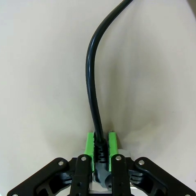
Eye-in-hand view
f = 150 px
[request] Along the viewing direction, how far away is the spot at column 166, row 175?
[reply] Roughly 80 mm from the viewpoint.
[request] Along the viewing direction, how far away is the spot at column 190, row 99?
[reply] Roughly 141 mm from the viewpoint.
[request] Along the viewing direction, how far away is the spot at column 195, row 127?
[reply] Roughly 147 mm from the viewpoint.
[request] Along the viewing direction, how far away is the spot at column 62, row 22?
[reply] Roughly 136 mm from the viewpoint.
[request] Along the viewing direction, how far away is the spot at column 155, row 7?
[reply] Roughly 124 mm from the viewpoint.
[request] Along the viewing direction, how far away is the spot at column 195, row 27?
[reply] Roughly 123 mm from the viewpoint.
